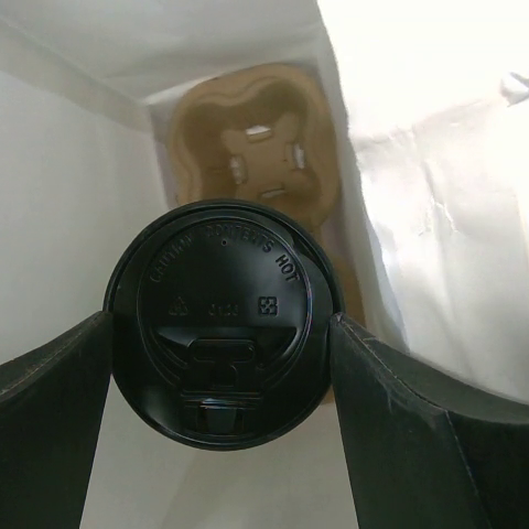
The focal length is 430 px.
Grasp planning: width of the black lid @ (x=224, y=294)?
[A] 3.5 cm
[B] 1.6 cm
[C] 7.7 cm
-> [C]
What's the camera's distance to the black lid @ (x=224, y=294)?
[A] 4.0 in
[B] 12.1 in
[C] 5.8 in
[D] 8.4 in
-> [C]
